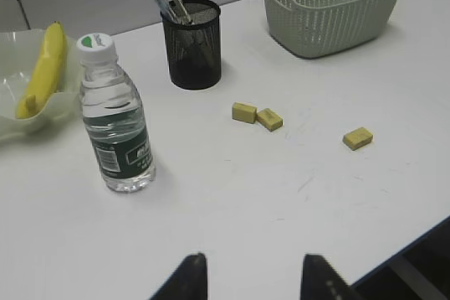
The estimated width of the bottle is 5.6cm.
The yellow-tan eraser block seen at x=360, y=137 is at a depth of 51.7cm.
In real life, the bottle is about 16.9cm long.
